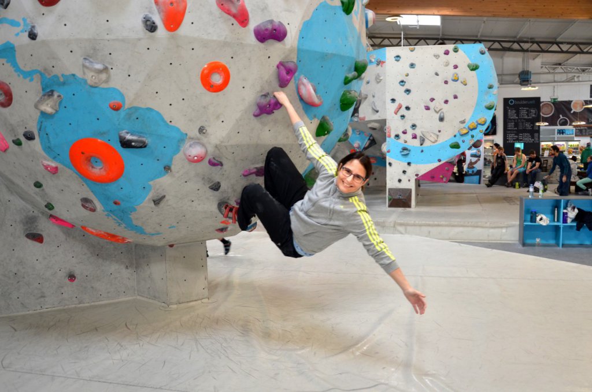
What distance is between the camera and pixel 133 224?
3.22m

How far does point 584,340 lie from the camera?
3.44 m

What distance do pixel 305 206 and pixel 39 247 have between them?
234cm

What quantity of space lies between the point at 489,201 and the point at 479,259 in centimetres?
574

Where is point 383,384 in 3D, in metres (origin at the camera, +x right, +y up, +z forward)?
(0.49, -1.05, 2.85)

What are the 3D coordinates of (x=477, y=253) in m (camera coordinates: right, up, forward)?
(2.09, -0.66, 5.89)

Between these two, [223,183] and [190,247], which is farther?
[190,247]

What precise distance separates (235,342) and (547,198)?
5.67 m

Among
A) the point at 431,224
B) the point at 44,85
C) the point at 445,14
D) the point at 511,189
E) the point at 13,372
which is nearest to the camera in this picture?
the point at 44,85

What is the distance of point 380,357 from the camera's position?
10.5 ft

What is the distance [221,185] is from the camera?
10.1 feet

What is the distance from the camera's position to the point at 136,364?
3.15 m

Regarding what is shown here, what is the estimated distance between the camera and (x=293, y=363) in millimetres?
3129

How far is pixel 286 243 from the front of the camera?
3135mm

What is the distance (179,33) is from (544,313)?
3.34m

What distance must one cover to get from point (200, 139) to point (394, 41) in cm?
1864

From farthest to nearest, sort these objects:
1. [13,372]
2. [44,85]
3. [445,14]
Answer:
[445,14] > [13,372] > [44,85]

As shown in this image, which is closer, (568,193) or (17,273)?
(17,273)

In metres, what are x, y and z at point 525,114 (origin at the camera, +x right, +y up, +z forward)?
(9.52, 3.38, 21.17)

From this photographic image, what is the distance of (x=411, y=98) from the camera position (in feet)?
30.6

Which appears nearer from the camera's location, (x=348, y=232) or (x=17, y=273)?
(x=348, y=232)

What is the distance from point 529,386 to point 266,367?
1493mm

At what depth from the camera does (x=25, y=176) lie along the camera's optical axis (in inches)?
123
